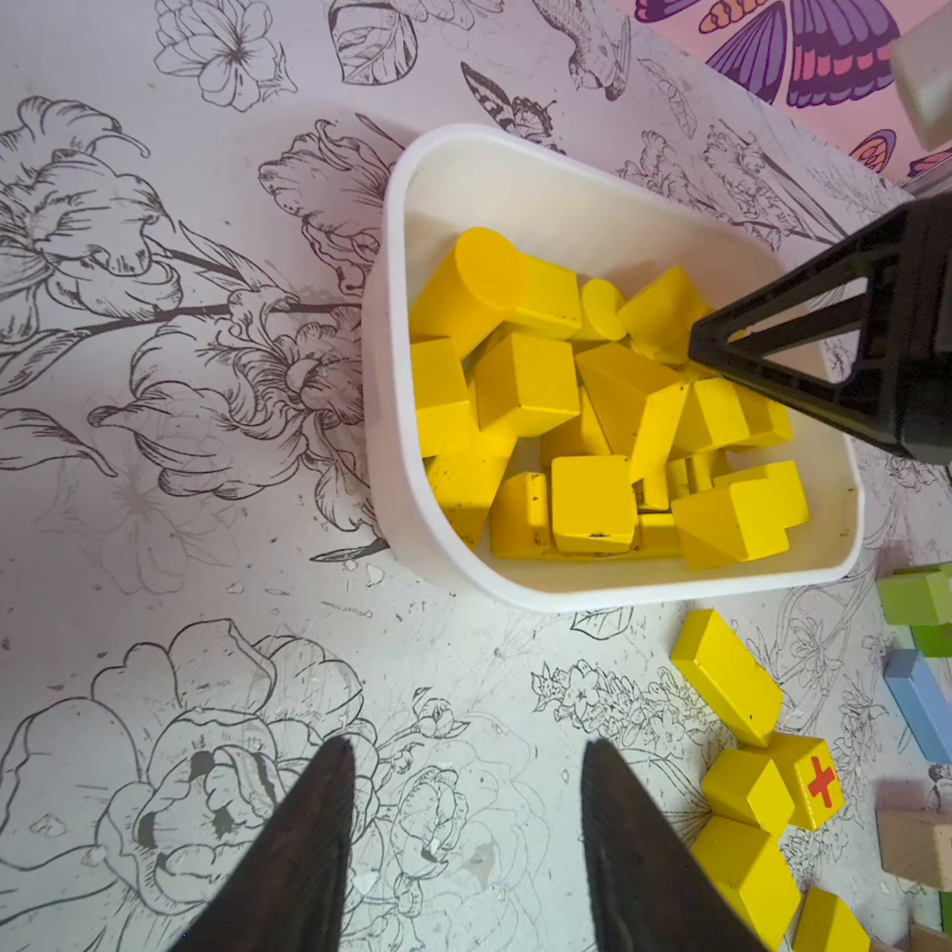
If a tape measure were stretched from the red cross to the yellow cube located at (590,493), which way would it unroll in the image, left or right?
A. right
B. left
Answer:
B. left
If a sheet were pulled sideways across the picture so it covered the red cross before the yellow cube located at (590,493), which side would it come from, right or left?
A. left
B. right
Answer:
B. right
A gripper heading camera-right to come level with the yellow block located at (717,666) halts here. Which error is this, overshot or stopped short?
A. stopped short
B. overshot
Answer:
A. stopped short
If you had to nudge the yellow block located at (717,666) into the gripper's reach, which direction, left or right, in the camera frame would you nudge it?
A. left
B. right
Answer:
A. left
